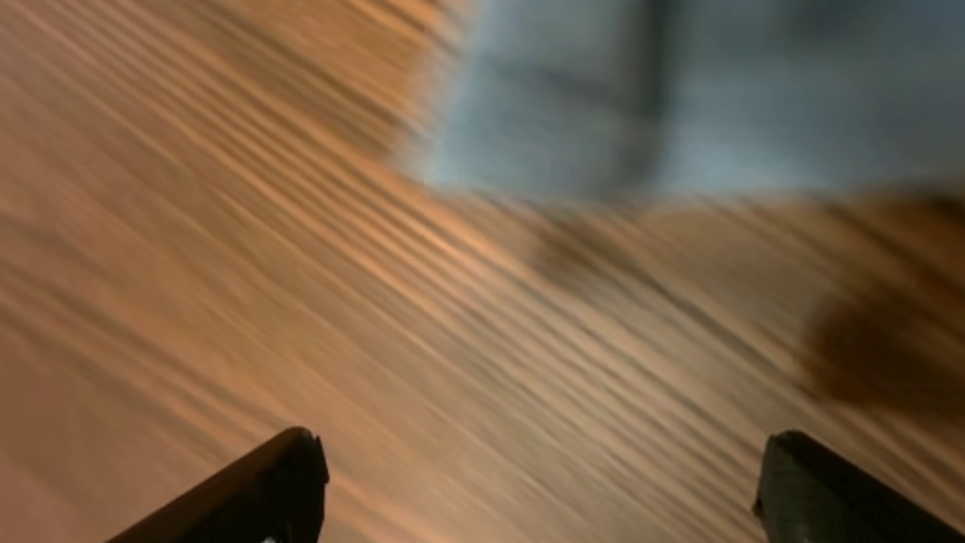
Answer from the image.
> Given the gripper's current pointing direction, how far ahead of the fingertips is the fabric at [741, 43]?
~2.6 centimetres
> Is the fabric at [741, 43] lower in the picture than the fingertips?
No
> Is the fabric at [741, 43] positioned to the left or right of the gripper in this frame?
Right
